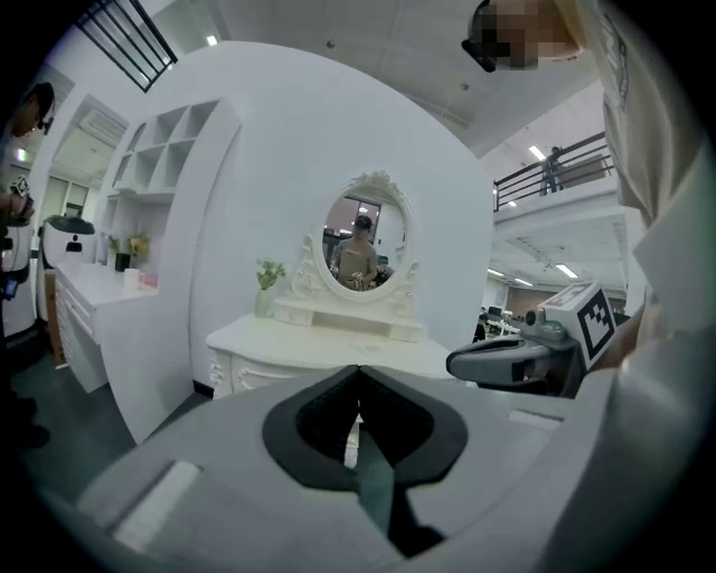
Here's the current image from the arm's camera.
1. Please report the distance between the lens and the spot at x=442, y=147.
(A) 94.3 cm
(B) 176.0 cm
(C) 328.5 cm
(A) 94.3 cm
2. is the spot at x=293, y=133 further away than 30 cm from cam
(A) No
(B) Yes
(B) Yes
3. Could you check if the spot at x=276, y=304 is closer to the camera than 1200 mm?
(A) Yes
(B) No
(A) Yes
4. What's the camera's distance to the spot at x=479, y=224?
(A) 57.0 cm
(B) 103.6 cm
(B) 103.6 cm
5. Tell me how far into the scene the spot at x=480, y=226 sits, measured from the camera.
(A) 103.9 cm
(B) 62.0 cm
(A) 103.9 cm
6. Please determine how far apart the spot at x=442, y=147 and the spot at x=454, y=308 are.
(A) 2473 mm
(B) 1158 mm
(B) 1158 mm
